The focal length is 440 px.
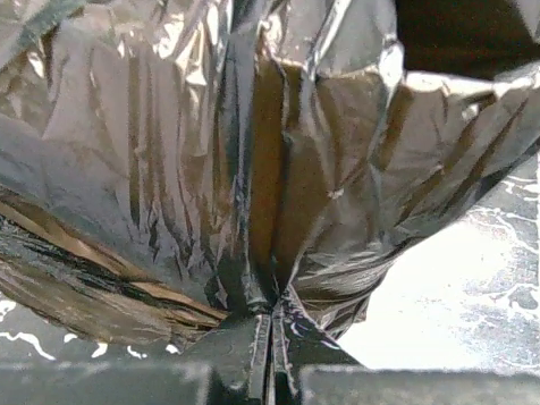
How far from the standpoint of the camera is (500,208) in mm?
369

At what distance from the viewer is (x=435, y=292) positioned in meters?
0.33

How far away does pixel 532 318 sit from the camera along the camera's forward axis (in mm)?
323

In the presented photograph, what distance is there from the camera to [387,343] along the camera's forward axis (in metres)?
0.31

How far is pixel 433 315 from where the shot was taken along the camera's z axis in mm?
320

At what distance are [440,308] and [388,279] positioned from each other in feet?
0.14

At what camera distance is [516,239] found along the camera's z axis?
1.165 ft

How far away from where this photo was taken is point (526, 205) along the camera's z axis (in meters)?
0.37

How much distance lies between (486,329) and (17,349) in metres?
0.33

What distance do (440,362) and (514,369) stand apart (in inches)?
2.13

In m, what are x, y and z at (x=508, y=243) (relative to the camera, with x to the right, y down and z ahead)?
(0.195, 0.033, 0.353)

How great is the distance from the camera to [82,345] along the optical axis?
294 millimetres

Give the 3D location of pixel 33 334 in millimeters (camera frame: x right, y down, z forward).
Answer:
(-161, 90, 296)

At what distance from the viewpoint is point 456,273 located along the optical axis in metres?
0.34

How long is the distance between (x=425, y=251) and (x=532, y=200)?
4.51 inches

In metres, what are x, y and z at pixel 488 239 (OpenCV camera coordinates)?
(0.178, 0.030, 0.353)
